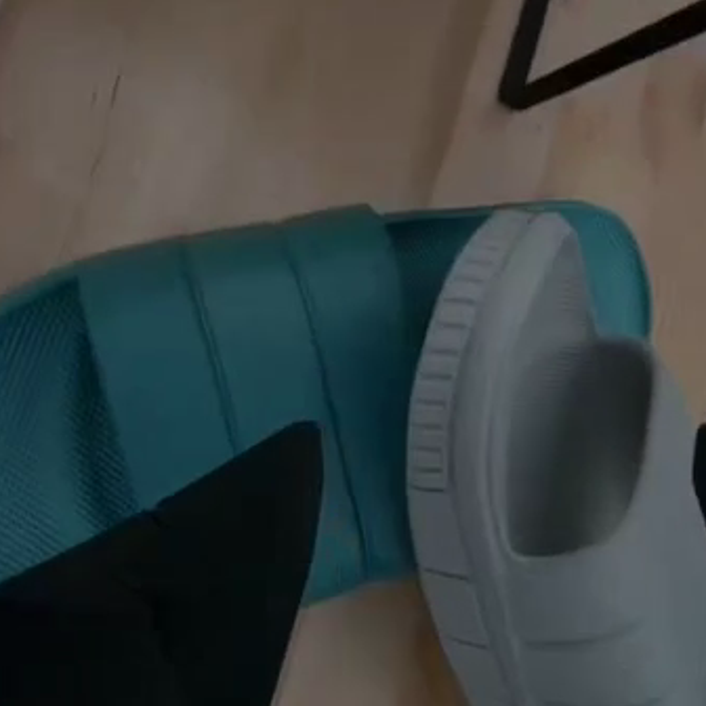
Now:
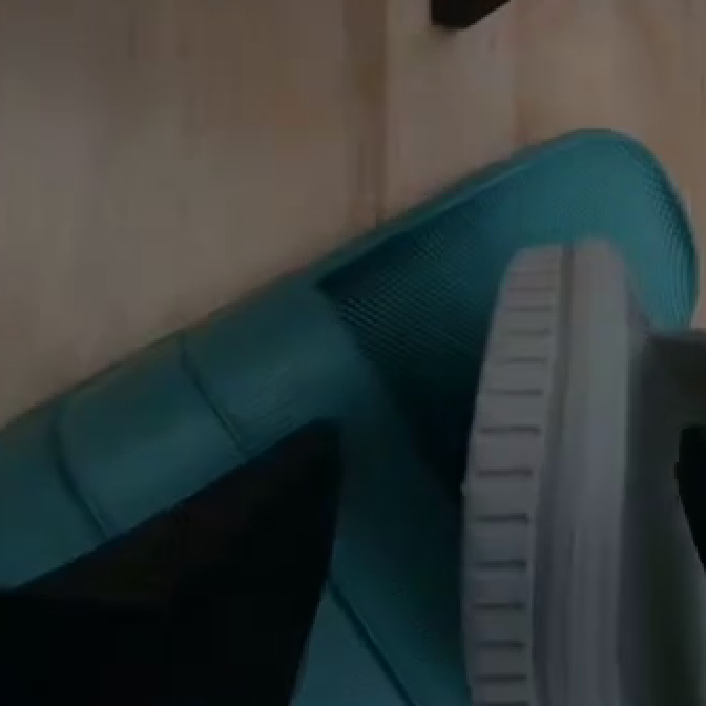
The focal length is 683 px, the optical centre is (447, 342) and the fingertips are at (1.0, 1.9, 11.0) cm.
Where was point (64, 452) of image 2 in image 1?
[188, 265]
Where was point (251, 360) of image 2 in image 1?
[325, 250]
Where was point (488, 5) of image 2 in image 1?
[540, 95]
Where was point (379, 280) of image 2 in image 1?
[412, 245]
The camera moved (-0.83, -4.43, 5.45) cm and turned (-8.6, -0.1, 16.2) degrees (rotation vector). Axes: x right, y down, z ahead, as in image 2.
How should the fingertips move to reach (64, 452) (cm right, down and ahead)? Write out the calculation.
In image 1: (188, 265)
Lens distortion: small
Without the rotation = (188, 265) rotated by (8.6, 0.1, -16.2) degrees = (158, 238)
Parallax in y = 238 - 452 = -214 px
Pixels from centre = 238 - 342 = -104 px
Depth = (focal length * move down - pixels from centre * move ahead) / parallax = (683 * (-4.43) - (-104) * 5.45) / (-214) = (-3025.69 - (-566.8)) / (-214) = -2458.89 / (-214) = 11.5 cm
Right of the camera = (x - centre x) * depth / focal length = (64 - 447) * 11.5 / 683 = -6.4 cm
Down from the camera = (y - centre y) * depth / focal length = (452 - 342) * 11.5 / 683 = 1.9 cm
From the fingertips = (right, down, depth) - fingertips = (-6.4, 1.9, 11.5) - (1.0, 1.9, 11.0) = (-7.4, 0.0, 0.5) cm
Between the fingers? no
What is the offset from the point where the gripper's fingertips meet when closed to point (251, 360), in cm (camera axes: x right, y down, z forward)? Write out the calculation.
In image 1: (325, 250)
Lens distortion: small
Without the rotation = (325, 250) rotated by (8.6, 0.1, -16.2) degrees = (287, 183)
Parallax in y = 183 - 360 = -177 px
Pixels from centre = 183 - 342 = -159 px
Depth = (focal length * move down - pixels from centre * move ahead) / parallax = (683 * (-4.43) - (-159) * 5.45) / (-177) = (-3025.69 - (-866.55)) / (-177) = -2159.14 / (-177) = 12.2 cm
Right of the camera = (x - centre x) * depth / focal length = (251 - 447) * 12.2 / 683 = -3.5 cm
Down from the camera = (y - centre y) * depth / focal length = (360 - 342) * 12.2 / 683 = 0.3 cm
From the fingertips = (right, down, depth) - fingertips = (-3.5, 0.3, 12.2) - (1.0, 1.9, 11.0) = (-4.5, -1.6, 1.2) cm
Between the fingers? no
